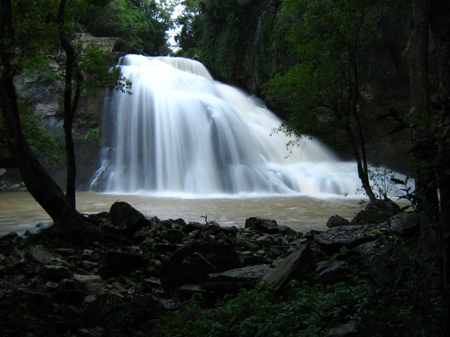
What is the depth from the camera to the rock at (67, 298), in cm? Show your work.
Edges: (50, 296), (84, 300)
Actual span parallel to the image plane ≈ 38.0 cm
Apparent span = √((84 - 50)² + (300 - 296)²) = 34 px
Focal length ≈ 380 px
Distance from the camera = focal length × actual span / apparent span = 380 × 38.0 / 34 = 424.7 cm
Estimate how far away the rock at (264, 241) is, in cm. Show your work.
Edges: (255, 240), (272, 240)
Actual span parallel to the image plane ≈ 31.9 cm
Apparent span = 272 - 255 = 17 px
Distance from the camera = focal length × actual span / apparent span = 380 × 31.9 / 17 = 713.1 cm
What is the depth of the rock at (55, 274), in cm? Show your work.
Edges: (42, 272), (71, 275)
Actual span parallel to the image plane ≈ 38.4 cm
Apparent span = √((71 - 42)² + (275 - 272)²) = 29 px
Distance from the camera = focal length × actual span / apparent span = 380 × 38.4 / 29 = 503.2 cm
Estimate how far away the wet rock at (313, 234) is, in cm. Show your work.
Edges: (308, 239), (321, 230)
Actual span parallel to the image plane ≈ 29.9 cm
Apparent span = √((321 - 308)² + (239 - 230)²) = 16 px
Distance from the camera = focal length × actual span / apparent span = 380 × 29.9 / 16 = 710.1 cm
